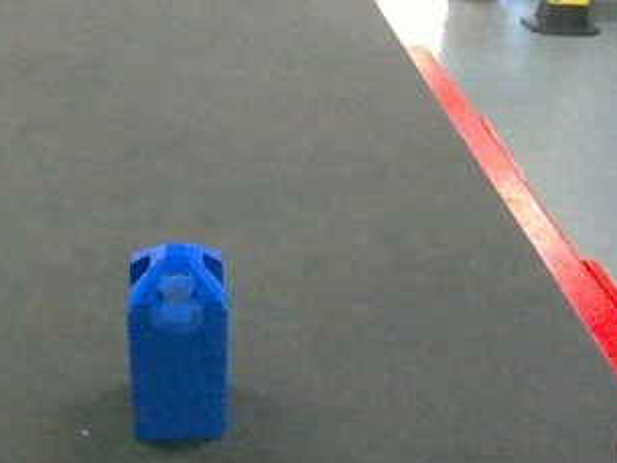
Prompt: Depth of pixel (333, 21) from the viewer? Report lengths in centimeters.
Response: 109.6 centimetres.

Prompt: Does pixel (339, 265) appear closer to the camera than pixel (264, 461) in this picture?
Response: No.

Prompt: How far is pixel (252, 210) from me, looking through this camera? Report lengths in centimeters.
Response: 61.9 centimetres.

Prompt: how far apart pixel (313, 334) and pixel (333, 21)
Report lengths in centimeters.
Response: 70.4 centimetres.

